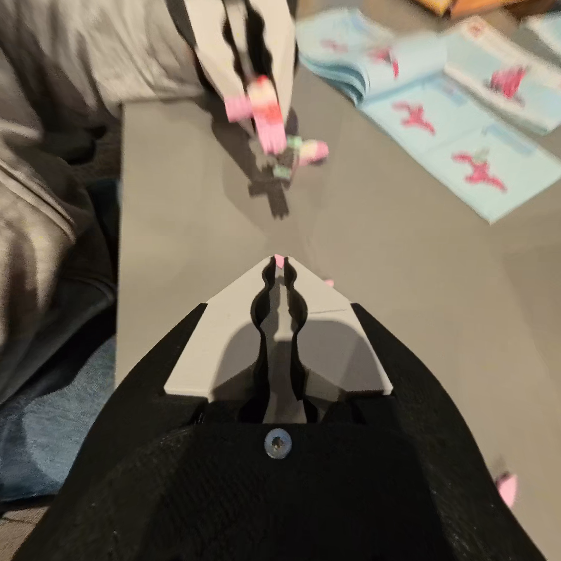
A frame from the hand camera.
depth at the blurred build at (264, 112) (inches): 5.6
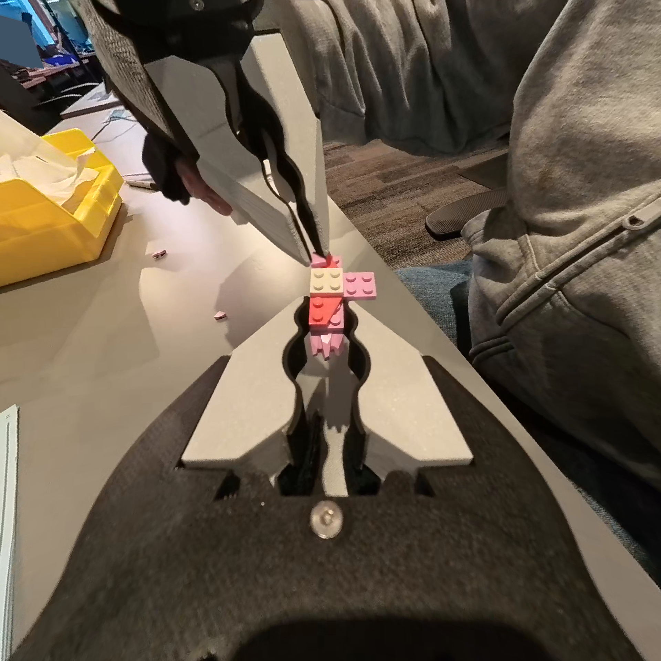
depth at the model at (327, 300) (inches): 5.2
